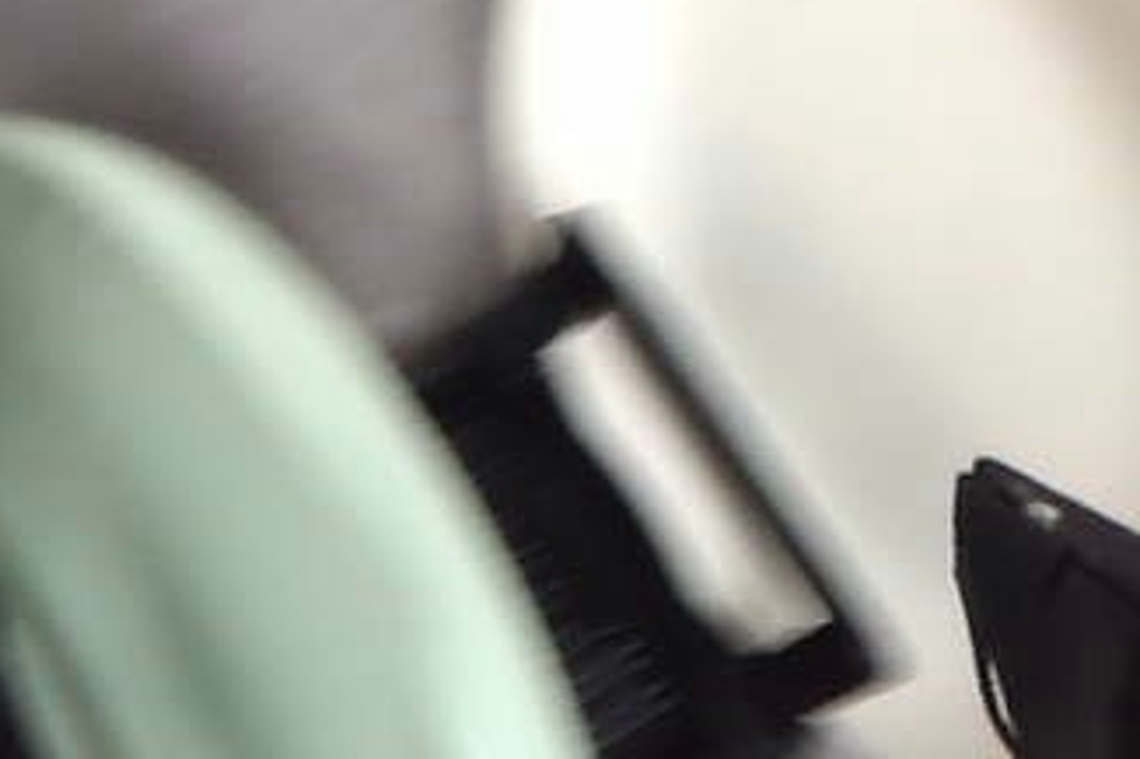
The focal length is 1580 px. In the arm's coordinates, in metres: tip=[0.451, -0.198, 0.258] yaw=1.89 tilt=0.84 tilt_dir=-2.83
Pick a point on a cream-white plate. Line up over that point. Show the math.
Cream-white plate: pixel (973, 239)
Spot straight below the gripper: (437, 670)
Gap right in the image ≈ 0.097 m
Gap up in the image ≈ 0.088 m
Image right, in the arm's axes = (cos(yaw), sin(yaw)) = (cos(1.89), sin(1.89)) = (-0.314, 0.949)
Image up, in the arm's axes = (-sin(yaw), cos(yaw)) = (-0.949, -0.314)
Move = gap right × image right + gap up × image up = 0.097 × (-0.314, 0.949) + 0.088 × (-0.949, -0.314) = (-0.114, 0.064) m
New position = tip + move = (0.451, -0.198) + (-0.114, 0.064) = (0.337, -0.134) m
Length of the move = √((-0.114)² + 0.064²) = 0.131 m
Already lined up (within 0.02 m)? 0.131 ≥ 0.02, so no
